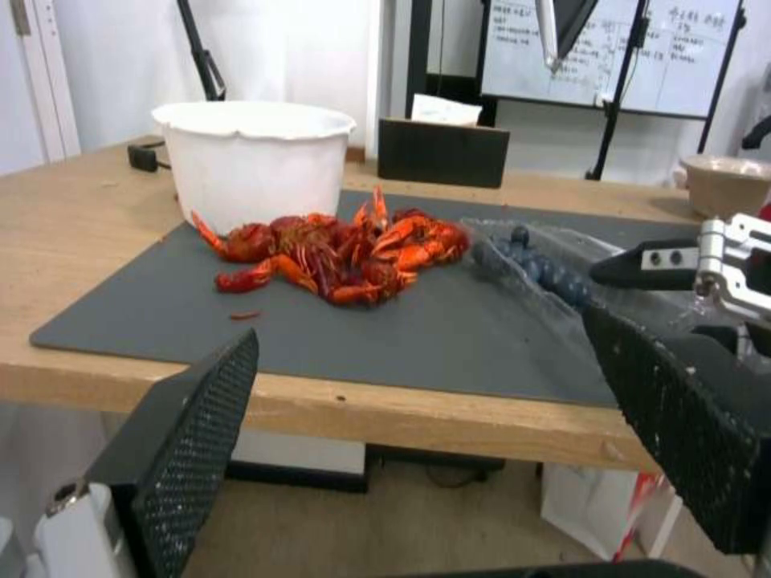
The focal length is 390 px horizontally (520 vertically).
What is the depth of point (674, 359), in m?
0.084
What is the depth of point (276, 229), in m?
0.400
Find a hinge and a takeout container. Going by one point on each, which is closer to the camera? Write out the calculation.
Hinge: at (25, 30), depth ≈ 66.4 cm
Takeout container: at (250, 161), depth ≈ 38.8 cm
Depths: 38.8 < 66.4
Answer: takeout container
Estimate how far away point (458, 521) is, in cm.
111.6
